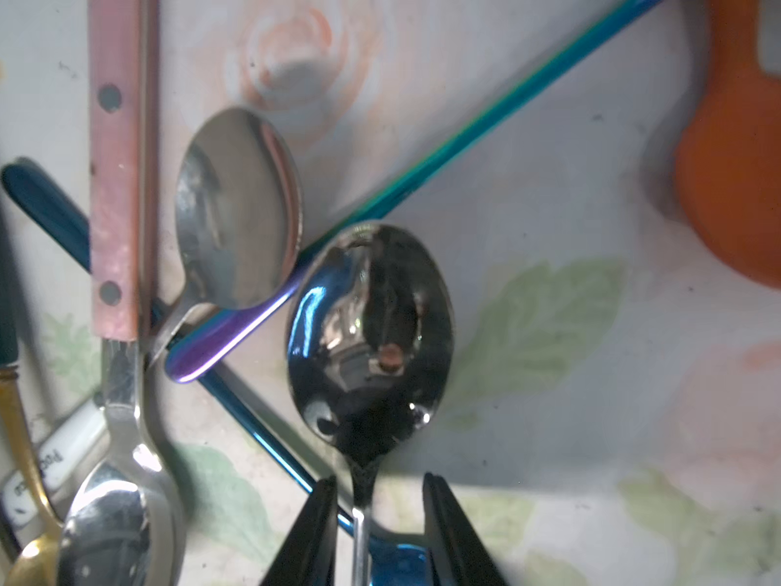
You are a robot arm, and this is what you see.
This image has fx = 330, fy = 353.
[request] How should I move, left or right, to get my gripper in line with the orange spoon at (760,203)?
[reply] right
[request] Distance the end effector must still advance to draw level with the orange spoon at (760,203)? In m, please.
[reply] 0.017
